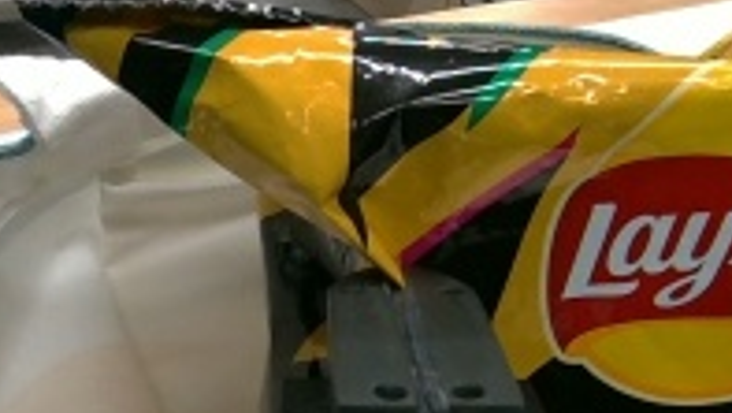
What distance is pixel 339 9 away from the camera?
6.882ft

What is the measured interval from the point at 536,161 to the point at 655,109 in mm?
16

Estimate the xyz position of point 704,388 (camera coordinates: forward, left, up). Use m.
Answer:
(0.130, -0.054, -0.029)

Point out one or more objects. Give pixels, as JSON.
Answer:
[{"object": "white canvas tote bag", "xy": [65, 347]}]

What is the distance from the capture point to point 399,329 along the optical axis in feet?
0.308

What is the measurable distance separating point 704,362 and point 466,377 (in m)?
0.063

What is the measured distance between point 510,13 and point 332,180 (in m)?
0.570

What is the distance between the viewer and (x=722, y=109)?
106mm

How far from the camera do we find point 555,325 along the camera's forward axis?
4.71 inches

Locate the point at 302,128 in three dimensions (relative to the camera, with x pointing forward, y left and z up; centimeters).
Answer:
(10.0, 0.8, 0.9)

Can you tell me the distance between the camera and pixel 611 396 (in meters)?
0.127

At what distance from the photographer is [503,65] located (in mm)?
106

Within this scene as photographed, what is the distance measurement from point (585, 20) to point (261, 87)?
22.78 inches

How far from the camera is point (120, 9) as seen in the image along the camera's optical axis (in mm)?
105

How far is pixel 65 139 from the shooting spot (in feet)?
0.600
